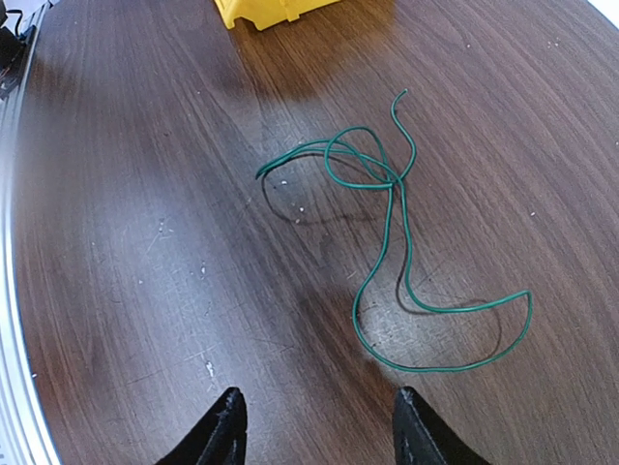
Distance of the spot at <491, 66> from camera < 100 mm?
No
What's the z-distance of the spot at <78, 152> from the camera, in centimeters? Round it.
Roughly 25 cm
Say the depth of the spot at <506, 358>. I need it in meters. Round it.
Roughly 0.16 m
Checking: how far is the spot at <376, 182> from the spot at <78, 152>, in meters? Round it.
Roughly 0.27 m
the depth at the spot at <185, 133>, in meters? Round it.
Roughly 0.23 m
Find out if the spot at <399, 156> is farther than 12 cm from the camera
Yes
